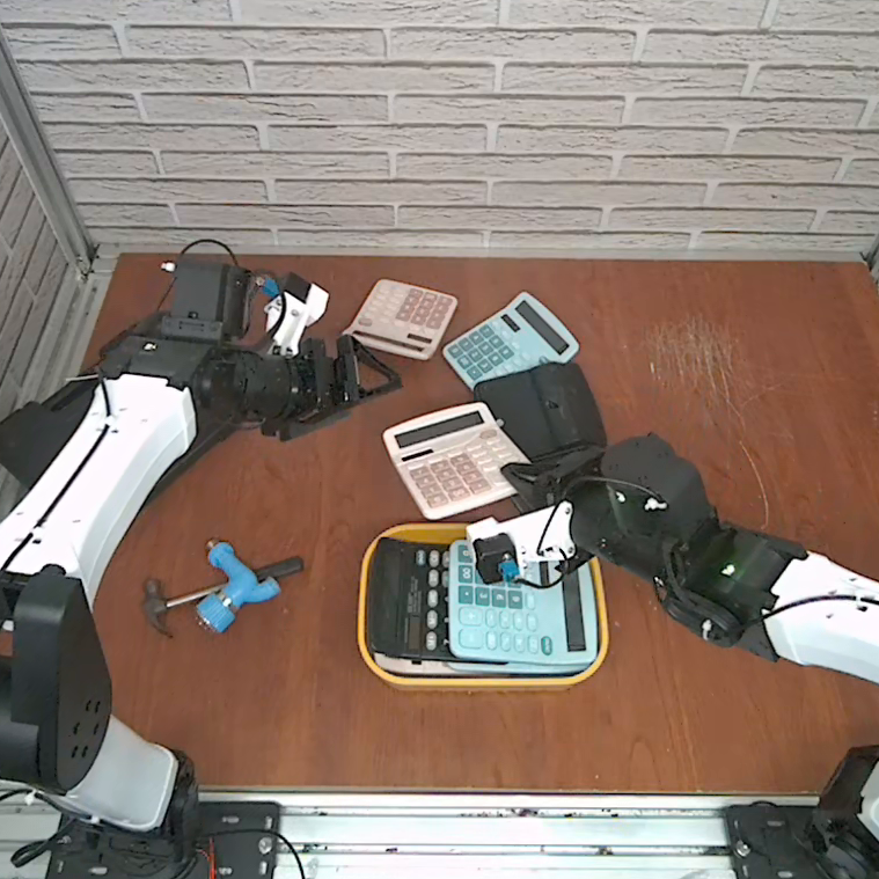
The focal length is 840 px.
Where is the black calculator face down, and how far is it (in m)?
(557, 408), 1.014 m
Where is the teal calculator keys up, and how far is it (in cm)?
(524, 335), 110.4 cm
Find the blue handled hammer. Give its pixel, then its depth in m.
(218, 608), 0.862 m
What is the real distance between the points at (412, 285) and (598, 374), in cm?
28.8
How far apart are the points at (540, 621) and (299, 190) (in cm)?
67.9
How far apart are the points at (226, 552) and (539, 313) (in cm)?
49.3
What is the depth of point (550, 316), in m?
1.102
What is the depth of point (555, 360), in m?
1.071
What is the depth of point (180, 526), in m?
0.964
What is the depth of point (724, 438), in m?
1.041
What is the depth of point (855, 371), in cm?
110.7
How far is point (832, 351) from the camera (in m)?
1.133
